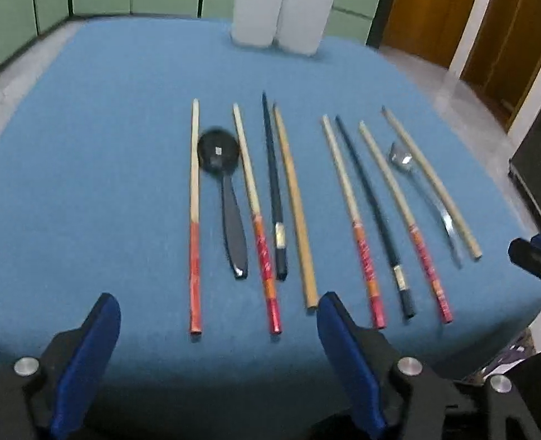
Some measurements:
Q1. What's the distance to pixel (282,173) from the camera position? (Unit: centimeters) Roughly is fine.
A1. The depth is 28 cm.

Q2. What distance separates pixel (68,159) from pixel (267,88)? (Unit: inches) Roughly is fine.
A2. Straight line: 9 in.

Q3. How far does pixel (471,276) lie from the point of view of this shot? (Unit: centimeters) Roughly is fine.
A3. Somewhere near 26 cm.

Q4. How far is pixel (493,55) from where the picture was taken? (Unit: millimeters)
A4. Pixel (493,55) sits about 2302 mm away.

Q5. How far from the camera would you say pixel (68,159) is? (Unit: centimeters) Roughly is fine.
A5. Estimated at 24 cm.

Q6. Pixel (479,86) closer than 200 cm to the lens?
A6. No

